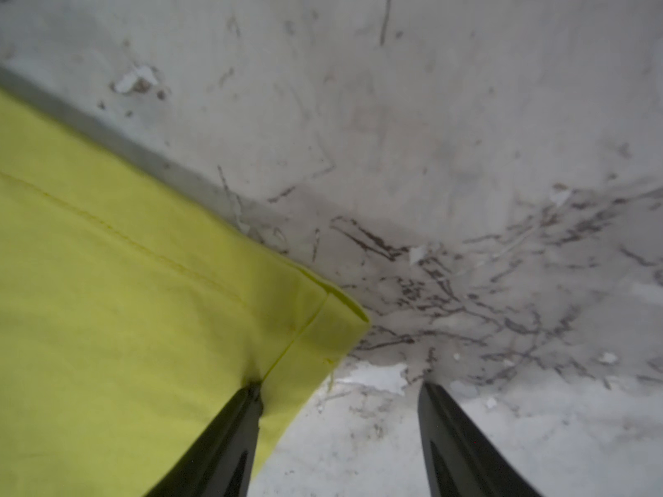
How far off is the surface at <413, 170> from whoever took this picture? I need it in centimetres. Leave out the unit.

7.2

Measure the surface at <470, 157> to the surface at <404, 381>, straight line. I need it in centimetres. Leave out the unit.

6.9

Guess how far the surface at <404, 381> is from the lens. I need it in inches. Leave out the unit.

3.7

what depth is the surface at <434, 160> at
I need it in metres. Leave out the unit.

0.072

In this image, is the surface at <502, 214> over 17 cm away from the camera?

No.

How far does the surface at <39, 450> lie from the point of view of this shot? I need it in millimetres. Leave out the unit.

106

